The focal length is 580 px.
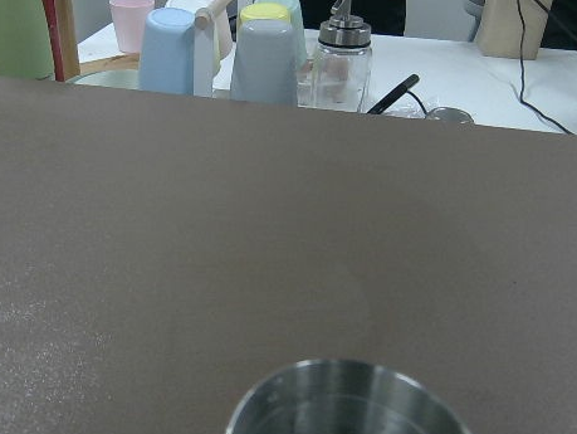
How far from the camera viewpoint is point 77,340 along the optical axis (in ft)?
0.93

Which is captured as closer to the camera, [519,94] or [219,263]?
[219,263]

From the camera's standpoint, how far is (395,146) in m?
0.49

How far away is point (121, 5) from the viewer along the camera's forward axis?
3.061 ft

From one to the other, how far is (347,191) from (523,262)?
0.404ft

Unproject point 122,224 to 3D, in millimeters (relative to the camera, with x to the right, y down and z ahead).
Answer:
(-106, 5, 368)

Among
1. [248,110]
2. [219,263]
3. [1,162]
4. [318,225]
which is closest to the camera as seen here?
[219,263]

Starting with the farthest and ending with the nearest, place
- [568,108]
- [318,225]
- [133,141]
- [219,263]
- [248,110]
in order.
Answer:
[568,108]
[248,110]
[133,141]
[318,225]
[219,263]

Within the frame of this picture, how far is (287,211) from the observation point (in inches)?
15.53

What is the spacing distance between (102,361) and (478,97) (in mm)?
781

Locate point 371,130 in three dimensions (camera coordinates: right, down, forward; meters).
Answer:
(0.072, -0.076, 0.517)

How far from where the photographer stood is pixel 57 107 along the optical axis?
515 millimetres

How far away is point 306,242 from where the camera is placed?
368mm

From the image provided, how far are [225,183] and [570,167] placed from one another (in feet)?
0.91

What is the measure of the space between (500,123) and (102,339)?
692 mm

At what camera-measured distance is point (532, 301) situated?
0.34 metres

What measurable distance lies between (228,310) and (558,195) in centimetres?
27.2

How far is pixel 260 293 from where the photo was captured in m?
0.32

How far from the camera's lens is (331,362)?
22.8 cm

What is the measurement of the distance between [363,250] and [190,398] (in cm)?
14.9

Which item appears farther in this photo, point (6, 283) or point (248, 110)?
point (248, 110)

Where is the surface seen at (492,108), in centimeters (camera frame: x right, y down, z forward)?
(29.6, -15.8, 87.2)
